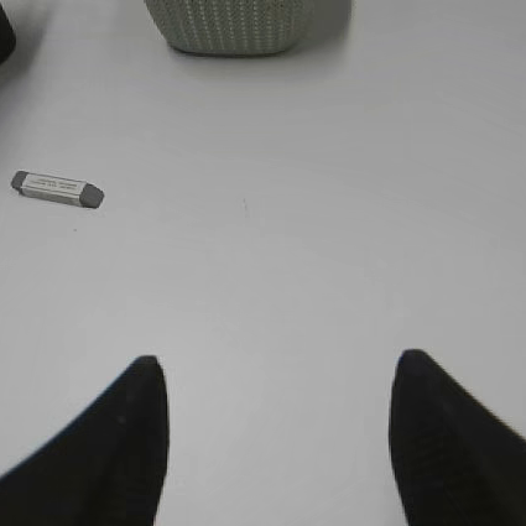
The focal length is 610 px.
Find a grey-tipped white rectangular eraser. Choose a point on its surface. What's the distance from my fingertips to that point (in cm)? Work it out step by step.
Where the fingertips would meet: at (281, 401), depth: about 12.1 cm
Grey-tipped white rectangular eraser: at (74, 192), depth: about 43.8 cm
Forward = object depth - fingertip depth = 43.8 - 12.1 = 31.7 cm
Right of the fingertips: about -15.1 cm
Down from the fingertips: about -8.4 cm
Straight-line distance = sqrt(forward^2 + right^2 + down^2) = sqrt(31.7^2 + (-15.1)^2 + (-8.4)^2) = 36.1 cm
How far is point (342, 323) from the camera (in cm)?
38.7
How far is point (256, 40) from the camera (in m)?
0.499
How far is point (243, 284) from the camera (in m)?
0.405
